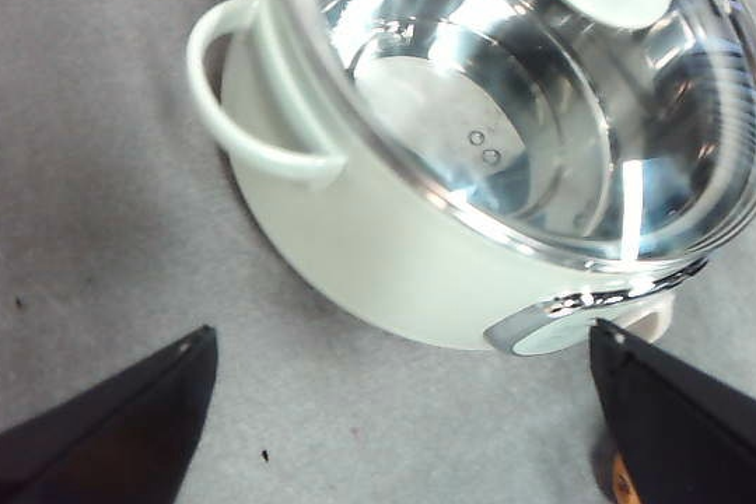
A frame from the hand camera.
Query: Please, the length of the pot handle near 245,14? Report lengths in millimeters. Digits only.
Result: 68
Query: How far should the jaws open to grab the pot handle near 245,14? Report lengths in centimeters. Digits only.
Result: 3.5
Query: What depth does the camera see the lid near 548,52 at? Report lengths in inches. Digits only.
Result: 15.2
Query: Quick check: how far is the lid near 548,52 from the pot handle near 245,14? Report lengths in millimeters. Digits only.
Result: 211
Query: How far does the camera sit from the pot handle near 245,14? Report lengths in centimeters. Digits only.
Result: 23.6
